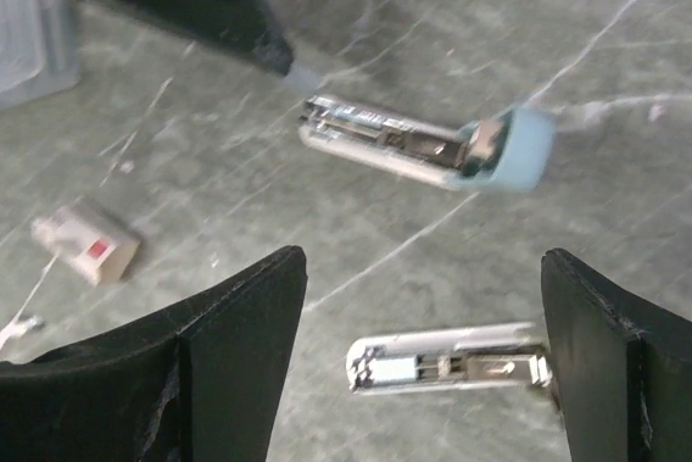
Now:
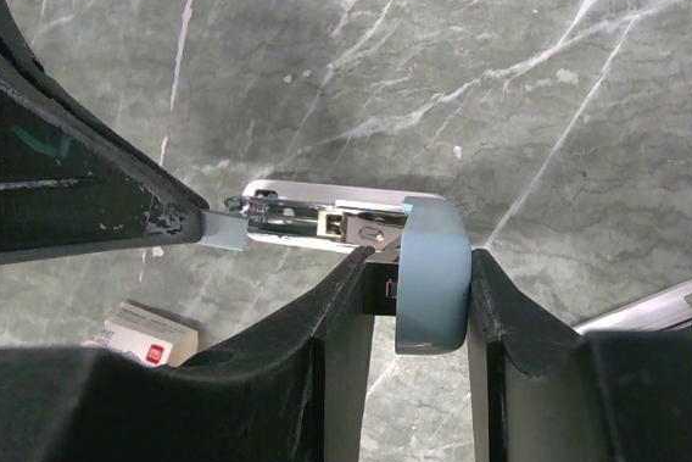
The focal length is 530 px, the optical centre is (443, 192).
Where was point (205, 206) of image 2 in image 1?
moved
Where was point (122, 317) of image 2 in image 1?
[75, 210]
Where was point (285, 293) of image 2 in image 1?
[227, 236]
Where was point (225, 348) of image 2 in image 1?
on the gripper
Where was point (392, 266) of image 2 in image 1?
moved
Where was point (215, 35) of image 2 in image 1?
hidden
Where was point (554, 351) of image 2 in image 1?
on the gripper
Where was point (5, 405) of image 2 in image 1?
on the gripper
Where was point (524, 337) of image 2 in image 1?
on the gripper
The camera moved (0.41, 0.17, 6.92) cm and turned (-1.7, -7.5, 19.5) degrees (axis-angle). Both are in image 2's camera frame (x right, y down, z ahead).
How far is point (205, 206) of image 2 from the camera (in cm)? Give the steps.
In image 1: it moved, so can't triangulate
Depth by eye ~ 19.6 cm
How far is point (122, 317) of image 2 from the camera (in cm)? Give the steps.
In image 1: (75, 210)
Lens distortion: small
With the camera's turn undone = (75, 210) rotated by (1.7, 7.5, -19.5) degrees = (191, 295)
Shift in x = 191 - 122 = 69 px
Pixels from centre = 191 - 443 = -252 px
Depth = (focal length * move right - pixels from centre * move ahead) / shift = (530 * 0.41 - (-252) * 6.92) / 69 = (217.3 - (-1743.84)) / 69 = 1961.14 / 69 = 28.4 cm
